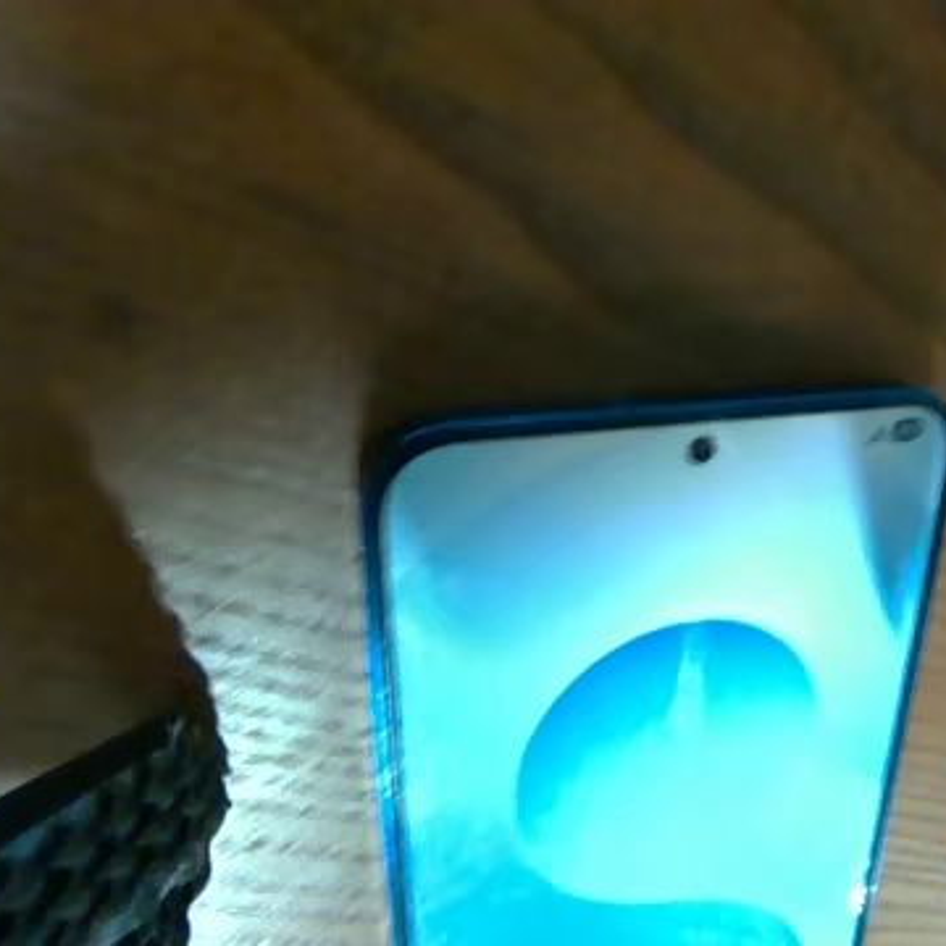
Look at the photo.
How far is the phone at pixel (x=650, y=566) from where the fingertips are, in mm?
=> 24
